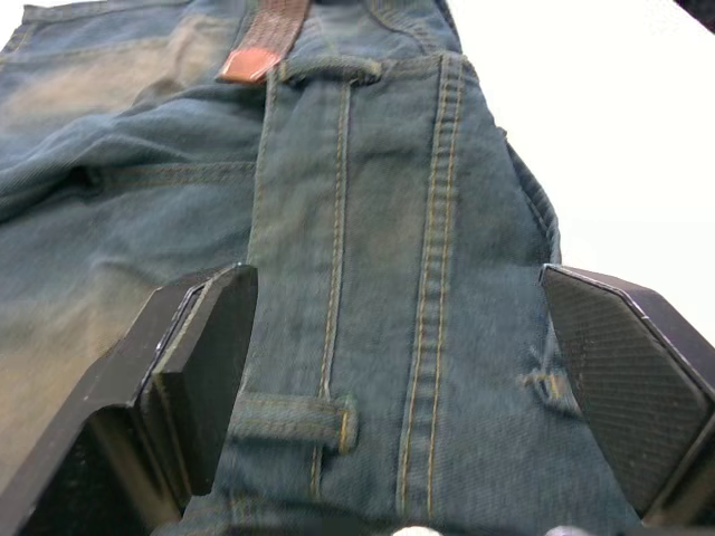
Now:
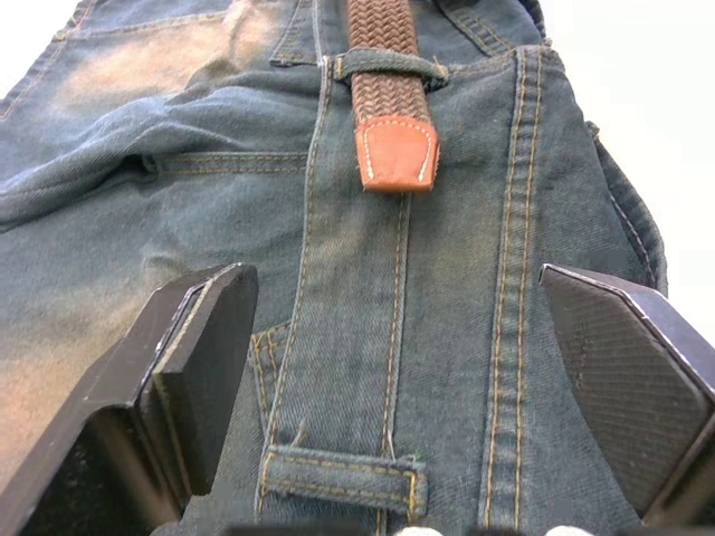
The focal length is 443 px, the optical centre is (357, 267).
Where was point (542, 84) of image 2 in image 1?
[461, 89]
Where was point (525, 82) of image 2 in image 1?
[447, 87]
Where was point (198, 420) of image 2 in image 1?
on the gripper
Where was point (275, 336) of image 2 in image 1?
hidden
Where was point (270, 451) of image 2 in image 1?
hidden
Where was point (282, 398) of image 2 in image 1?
hidden
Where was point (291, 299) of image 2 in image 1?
hidden
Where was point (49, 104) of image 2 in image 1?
out of view
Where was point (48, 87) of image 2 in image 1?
out of view
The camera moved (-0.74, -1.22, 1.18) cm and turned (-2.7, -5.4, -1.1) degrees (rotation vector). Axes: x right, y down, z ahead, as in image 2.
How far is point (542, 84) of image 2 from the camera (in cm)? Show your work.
Match in image 1: (461, 89)
Lens distortion: small
With the camera's turn undone = (461, 89) rotated by (2.7, 5.4, 1.1) degrees = (513, 61)
Shift in x = 513 - 542 = -29 px
Pixels from centre = 513 - 357 = 156 px
Depth = (focal length * move right - pixels from centre * move ahead) / shift = (443 * (-0.74) - 156 * 1.18) / (-29) = (-327.82 - 184.08) / (-29) = -511.9 / (-29) = 17.7 cm
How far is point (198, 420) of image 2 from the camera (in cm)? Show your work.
Match in image 1: it moves with the camera, so can't triangulate
Depth by eye: about 6.2 cm
